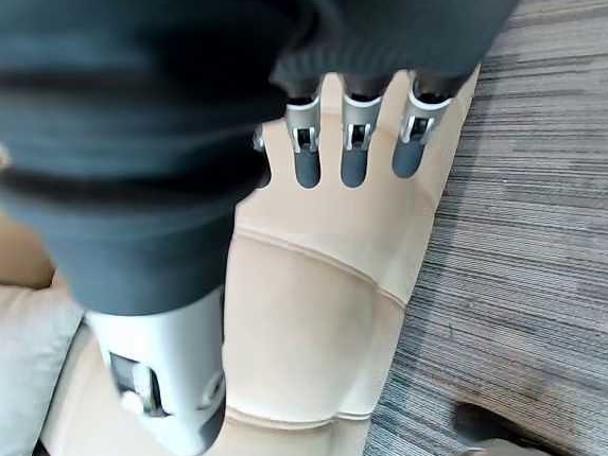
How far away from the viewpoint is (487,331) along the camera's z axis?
25.24 inches

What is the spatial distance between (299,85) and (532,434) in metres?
0.70

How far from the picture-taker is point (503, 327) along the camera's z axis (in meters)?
0.63

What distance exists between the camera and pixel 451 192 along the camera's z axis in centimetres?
77.7

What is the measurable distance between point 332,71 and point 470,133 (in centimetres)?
83.7

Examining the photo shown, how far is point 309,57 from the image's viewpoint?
0.249 feet

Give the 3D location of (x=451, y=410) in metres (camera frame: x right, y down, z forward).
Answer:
(0.273, 0.341, 0.618)

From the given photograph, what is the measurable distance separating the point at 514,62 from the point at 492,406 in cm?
75.0

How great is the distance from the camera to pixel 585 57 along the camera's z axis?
749 millimetres

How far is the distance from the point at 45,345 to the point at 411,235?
24.19 inches

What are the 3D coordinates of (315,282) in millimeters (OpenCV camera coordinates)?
(14, 69, 417)

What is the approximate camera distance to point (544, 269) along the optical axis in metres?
0.64

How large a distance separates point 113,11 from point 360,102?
0.10m

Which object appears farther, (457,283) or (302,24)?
(457,283)

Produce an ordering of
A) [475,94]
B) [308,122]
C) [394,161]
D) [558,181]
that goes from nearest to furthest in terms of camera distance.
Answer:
1. [308,122]
2. [394,161]
3. [558,181]
4. [475,94]

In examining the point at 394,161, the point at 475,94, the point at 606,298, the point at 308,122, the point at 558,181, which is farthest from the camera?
the point at 475,94

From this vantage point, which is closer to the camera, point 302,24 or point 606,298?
point 302,24

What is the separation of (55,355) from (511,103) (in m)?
1.01

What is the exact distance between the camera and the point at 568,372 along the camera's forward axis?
56.4 cm

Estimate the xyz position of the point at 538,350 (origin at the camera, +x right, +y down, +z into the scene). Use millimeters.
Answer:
(409, 215, 595)

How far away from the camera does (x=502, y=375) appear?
0.60m

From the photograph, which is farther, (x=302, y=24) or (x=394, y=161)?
(x=394, y=161)

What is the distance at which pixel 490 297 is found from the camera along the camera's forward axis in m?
0.66
